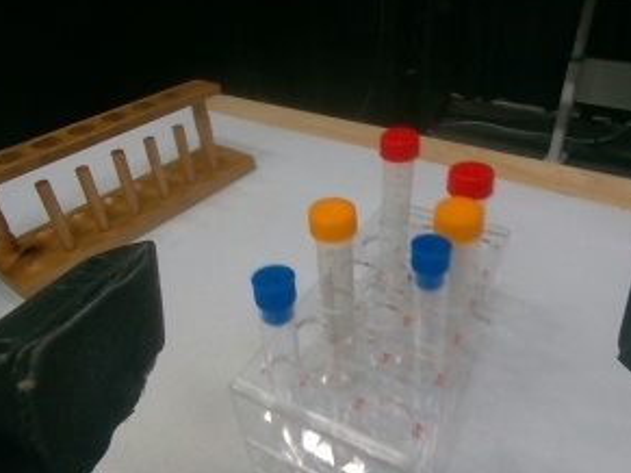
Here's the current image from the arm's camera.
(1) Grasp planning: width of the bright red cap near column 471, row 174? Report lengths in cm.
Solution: 2.0 centimetres
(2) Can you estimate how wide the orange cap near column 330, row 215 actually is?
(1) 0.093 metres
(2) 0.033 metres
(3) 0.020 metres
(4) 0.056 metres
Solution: (3)
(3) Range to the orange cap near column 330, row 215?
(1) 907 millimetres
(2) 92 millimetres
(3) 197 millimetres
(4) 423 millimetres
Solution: (3)
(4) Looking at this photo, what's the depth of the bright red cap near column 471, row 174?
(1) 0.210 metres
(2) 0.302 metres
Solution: (1)
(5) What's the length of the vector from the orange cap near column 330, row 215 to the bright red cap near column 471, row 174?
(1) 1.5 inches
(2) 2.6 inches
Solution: (2)
